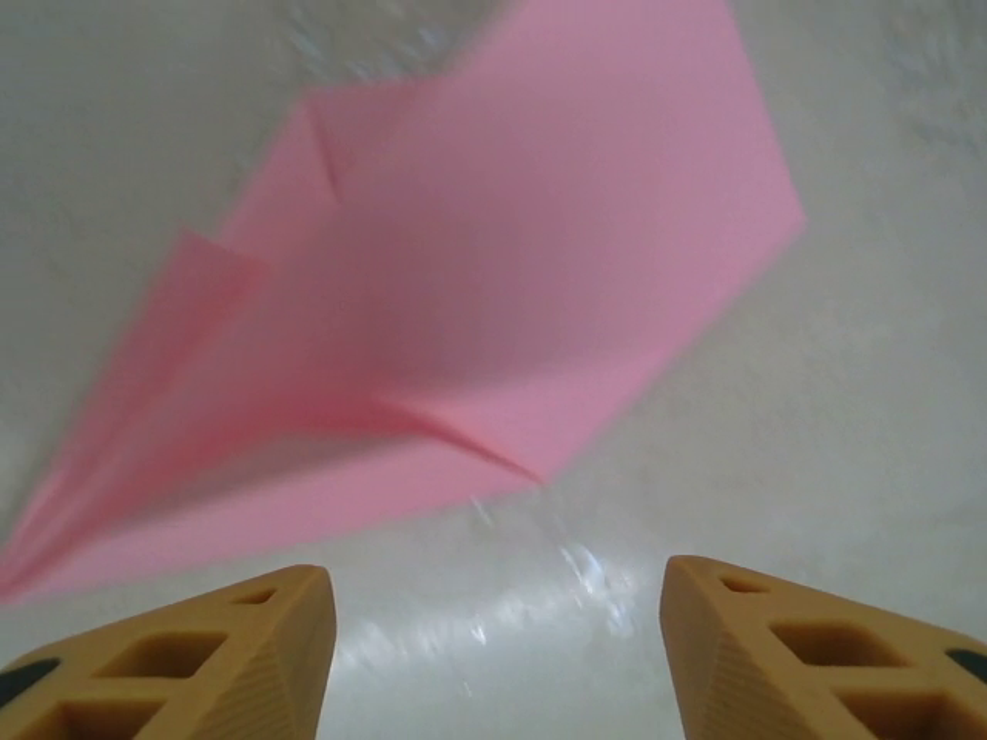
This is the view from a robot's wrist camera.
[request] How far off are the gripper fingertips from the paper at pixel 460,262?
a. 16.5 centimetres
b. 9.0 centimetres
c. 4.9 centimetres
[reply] b
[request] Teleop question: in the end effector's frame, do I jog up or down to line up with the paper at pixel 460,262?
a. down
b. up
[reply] b
